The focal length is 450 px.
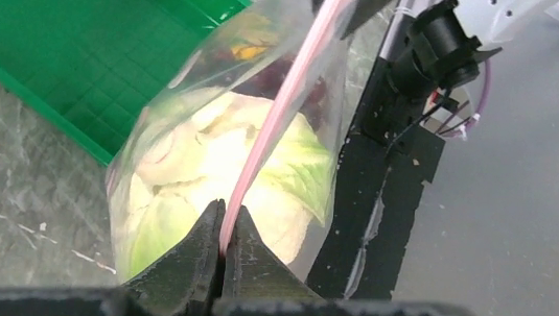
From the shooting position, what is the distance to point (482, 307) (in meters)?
0.554

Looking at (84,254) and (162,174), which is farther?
(84,254)

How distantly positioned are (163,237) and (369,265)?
0.379 metres

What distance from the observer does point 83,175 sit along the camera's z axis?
18.08 inches

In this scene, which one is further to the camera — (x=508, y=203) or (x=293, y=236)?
(x=508, y=203)

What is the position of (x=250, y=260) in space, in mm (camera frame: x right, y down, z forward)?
(-6, 22, 95)

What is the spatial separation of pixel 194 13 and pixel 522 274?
0.526m

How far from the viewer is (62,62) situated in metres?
0.484

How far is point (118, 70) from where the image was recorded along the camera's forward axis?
1.644 feet

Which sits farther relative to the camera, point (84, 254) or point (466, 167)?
point (466, 167)

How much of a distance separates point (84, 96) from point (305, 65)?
1.440 feet

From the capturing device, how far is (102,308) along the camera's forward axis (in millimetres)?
33

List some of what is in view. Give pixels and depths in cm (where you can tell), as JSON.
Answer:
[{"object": "bag", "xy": [172, 188], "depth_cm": 19.3}, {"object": "strip", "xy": [298, 73]}]

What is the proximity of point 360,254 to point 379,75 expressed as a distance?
238 mm

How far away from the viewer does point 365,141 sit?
1.873 ft

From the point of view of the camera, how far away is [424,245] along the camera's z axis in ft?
1.817

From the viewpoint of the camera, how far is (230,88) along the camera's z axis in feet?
0.672

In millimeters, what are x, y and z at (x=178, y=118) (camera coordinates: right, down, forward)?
(-47, -18, 206)
